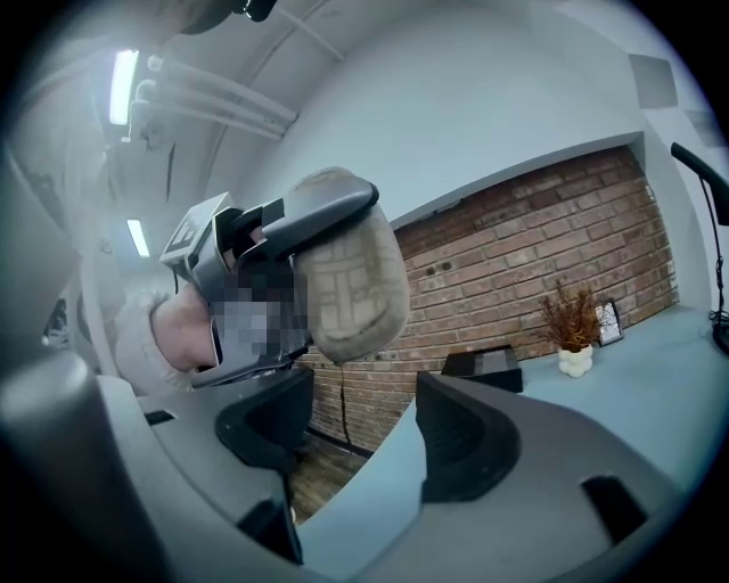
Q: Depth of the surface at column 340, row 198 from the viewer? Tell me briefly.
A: Maybe 113 mm.
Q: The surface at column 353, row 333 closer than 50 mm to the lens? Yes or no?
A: no
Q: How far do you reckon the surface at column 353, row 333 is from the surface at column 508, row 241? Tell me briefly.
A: 715 mm or so.
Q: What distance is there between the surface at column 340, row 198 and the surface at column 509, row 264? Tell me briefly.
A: About 699 mm, straight-line.
